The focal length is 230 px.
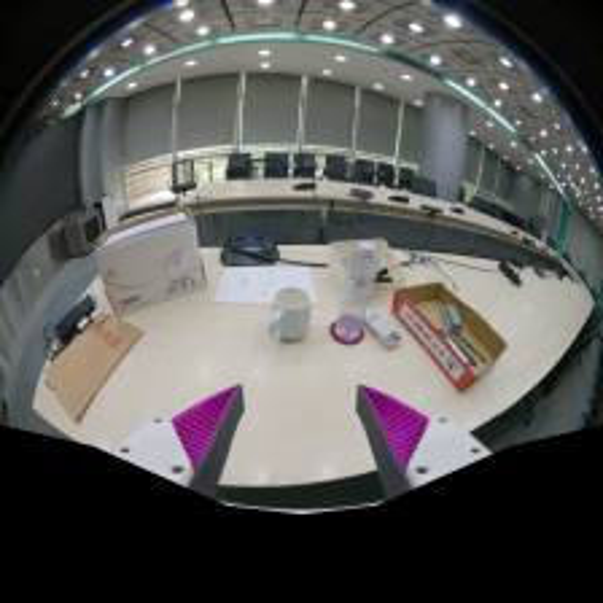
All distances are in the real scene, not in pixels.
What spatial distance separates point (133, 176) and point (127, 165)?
331mm

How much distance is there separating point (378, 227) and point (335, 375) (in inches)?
75.86

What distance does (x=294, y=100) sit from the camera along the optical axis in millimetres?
3673

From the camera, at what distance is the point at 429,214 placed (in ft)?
6.392

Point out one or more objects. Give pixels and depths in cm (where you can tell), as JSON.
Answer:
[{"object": "clear jug", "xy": [356, 267]}, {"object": "pale table", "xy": [270, 391], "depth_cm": 43.6}, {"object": "white carton", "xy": [154, 265], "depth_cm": 54.0}, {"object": "white cup", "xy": [292, 313], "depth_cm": 49.0}, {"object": "open orange box", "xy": [445, 329]}]

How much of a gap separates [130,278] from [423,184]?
3.872m

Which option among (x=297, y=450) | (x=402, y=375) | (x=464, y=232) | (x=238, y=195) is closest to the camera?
(x=297, y=450)

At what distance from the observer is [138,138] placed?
3.030m

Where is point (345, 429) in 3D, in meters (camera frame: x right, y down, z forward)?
(0.078, 0.236, 0.379)

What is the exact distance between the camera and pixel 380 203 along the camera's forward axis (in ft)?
6.142

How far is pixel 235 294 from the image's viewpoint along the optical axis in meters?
0.671

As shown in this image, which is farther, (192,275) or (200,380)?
(192,275)

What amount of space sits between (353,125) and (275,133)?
1.901m

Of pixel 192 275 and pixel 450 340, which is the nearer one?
pixel 450 340

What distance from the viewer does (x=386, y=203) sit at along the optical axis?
6.233ft

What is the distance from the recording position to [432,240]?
2.286 metres

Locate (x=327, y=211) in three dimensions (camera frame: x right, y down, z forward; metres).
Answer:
(0.208, -0.769, 1.928)

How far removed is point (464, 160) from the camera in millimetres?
3147
